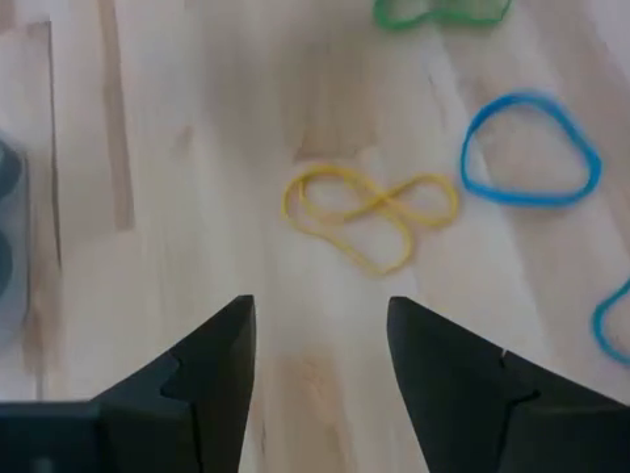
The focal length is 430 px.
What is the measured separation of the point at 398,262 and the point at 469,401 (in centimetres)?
13.0

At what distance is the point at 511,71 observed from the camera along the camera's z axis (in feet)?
0.720

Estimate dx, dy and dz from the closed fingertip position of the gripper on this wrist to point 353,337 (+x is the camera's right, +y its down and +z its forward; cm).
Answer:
(1.5, 2.5, 8.3)

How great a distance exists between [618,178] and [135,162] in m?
0.237

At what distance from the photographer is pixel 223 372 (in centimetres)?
7.1

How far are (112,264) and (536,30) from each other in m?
0.248

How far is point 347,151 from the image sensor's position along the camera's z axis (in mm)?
217

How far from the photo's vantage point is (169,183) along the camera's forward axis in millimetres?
221

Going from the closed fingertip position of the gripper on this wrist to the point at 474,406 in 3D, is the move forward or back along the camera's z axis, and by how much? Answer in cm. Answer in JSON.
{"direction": "back", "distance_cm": 4.1}

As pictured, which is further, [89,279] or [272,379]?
[89,279]

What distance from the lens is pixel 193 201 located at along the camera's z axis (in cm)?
21.7

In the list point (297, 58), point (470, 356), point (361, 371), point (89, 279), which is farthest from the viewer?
point (297, 58)

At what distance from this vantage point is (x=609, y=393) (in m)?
0.178

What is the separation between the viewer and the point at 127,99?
0.237 m

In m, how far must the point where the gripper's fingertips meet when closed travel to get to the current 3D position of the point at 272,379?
0.095

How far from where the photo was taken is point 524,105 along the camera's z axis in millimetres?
214

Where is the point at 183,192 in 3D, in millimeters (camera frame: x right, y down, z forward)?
(-69, -23, 219)

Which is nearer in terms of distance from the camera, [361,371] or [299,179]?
[361,371]

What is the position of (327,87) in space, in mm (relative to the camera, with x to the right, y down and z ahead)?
(6, -79, 227)

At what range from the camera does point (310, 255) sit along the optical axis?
20.4 centimetres

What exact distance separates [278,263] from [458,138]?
10.7cm

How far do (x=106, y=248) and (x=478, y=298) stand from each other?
0.183m

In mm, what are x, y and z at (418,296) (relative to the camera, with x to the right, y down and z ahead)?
(46, 27, 195)

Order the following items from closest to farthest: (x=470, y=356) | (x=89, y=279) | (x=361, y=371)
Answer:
(x=470, y=356)
(x=361, y=371)
(x=89, y=279)

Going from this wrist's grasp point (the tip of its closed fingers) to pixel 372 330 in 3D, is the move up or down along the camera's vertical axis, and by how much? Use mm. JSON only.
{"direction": "down", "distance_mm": 22}

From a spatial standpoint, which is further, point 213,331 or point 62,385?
point 62,385

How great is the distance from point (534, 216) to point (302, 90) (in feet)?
0.427
